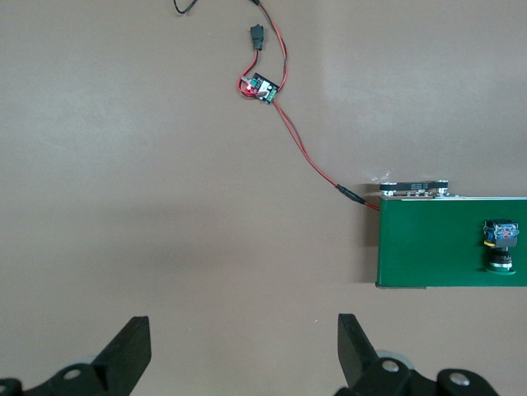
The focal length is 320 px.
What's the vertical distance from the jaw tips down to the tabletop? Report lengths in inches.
approximately 17.0 inches
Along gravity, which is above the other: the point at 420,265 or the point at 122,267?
the point at 420,265
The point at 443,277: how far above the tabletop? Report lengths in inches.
approximately 2.9 inches
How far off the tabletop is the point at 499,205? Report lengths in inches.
approximately 2.8 inches
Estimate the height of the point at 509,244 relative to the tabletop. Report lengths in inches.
approximately 3.3 inches
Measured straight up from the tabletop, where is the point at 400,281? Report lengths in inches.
approximately 2.8 inches
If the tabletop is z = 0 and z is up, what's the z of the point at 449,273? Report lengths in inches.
approximately 2.9 inches
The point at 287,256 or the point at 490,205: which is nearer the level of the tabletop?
the point at 287,256
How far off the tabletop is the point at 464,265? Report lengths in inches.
approximately 2.9 inches
